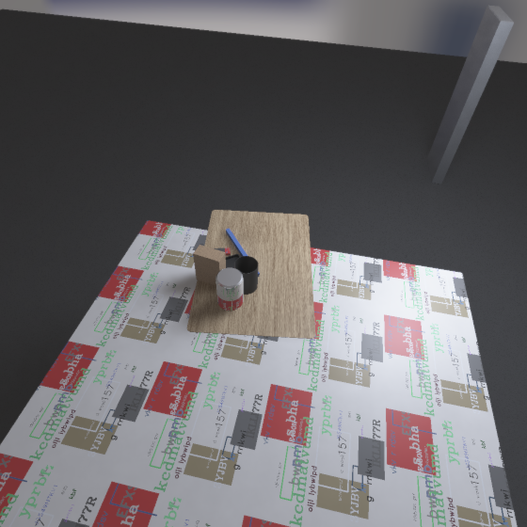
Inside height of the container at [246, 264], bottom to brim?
roughly 9.0 cm
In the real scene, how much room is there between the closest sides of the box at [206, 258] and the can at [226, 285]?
roughly 2.4 cm
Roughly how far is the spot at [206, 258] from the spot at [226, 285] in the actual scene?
roughly 11.5 cm
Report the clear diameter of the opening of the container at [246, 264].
roughly 6.7 cm
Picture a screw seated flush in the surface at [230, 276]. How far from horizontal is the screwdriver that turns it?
roughly 90°
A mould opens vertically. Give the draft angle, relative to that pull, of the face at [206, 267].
roughly 0°
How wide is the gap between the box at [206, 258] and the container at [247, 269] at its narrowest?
roughly 3.3 cm
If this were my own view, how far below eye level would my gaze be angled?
roughly 47°
